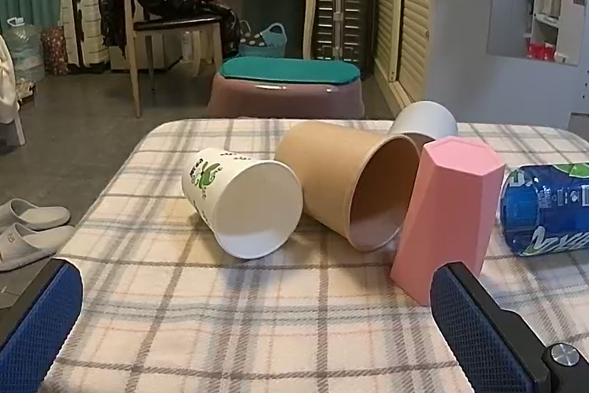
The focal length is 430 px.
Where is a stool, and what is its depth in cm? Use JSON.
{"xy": [249, 86], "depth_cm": 87.1}
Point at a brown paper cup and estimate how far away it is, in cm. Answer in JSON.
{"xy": [368, 201], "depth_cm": 34.4}
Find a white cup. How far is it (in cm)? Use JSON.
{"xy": [249, 198], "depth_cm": 29.1}
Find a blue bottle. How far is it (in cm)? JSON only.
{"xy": [572, 205], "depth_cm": 24.7}
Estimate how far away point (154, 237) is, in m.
0.324
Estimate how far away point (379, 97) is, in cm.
220.0
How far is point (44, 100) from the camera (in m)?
2.307
